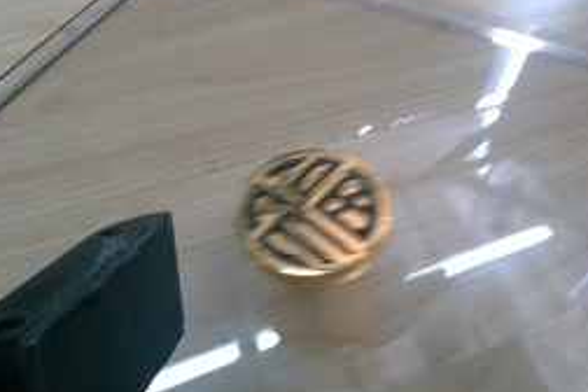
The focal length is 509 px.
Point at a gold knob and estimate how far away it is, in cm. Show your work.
Position in the image: (313, 215)
Edge pixels: (241, 217), (391, 217)
Size in the image = 391 - 241 = 150 px
Real size ≈ 3.2 cm
Distance from the camera = focal length · real size / size in the image = 509 · 3.2 / 150 = 10.9 cm
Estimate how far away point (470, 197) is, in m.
0.155
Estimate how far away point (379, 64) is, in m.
0.187
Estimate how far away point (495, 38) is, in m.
0.199
